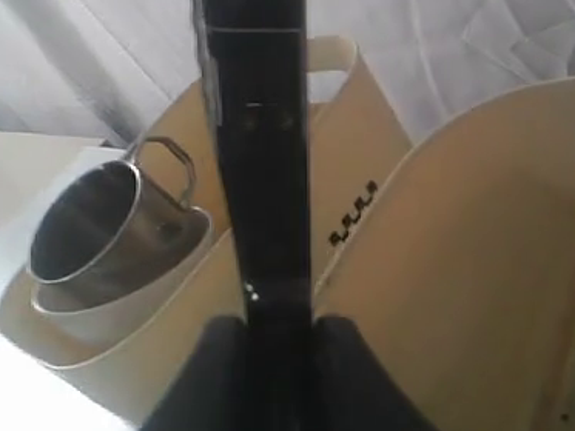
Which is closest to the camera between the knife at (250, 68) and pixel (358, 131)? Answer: knife at (250, 68)
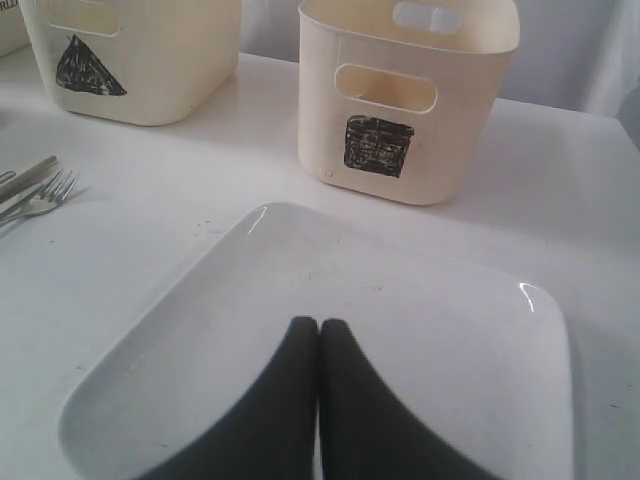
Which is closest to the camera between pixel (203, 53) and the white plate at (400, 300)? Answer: white plate at (400, 300)
